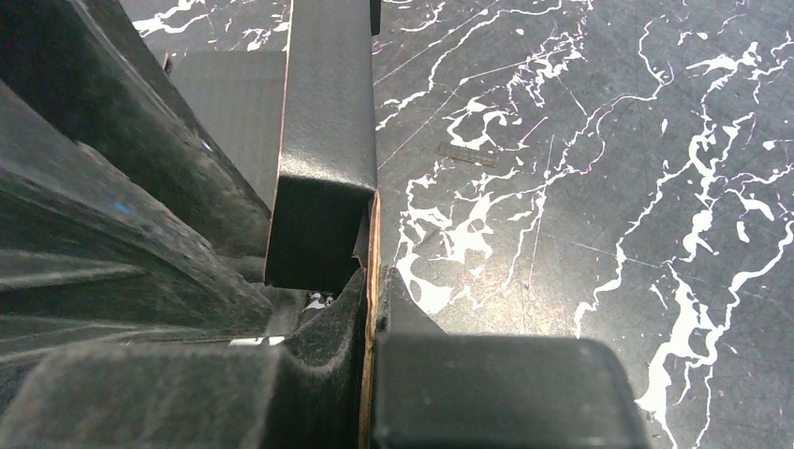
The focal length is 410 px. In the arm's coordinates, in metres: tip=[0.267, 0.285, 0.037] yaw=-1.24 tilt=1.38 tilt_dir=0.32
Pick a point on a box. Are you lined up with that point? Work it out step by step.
Box: at (328, 103)
Where the gripper would land if it went straight down: (376, 276)
Error right in the image: about -0.014 m
Error up in the image: about 0.025 m
Image right, in the arm's axes = (cos(yaw), sin(yaw)) = (cos(-1.24), sin(-1.24)) = (0.325, -0.946)
Image up, in the arm's axes = (-sin(yaw), cos(yaw)) = (0.946, 0.325)
Move = error right * image right + error up * image up = -0.014 * (0.325, -0.946) + 0.025 * (0.946, 0.325) = (0.019, 0.021) m
Goal = tip + move = (0.267, 0.285) + (0.019, 0.021) = (0.286, 0.306) m
Length of the move = sqrt(0.019^2 + 0.021^2) = 0.028 m
Lined up (within 0.02 m)? 0.028 >= 0.02, so no
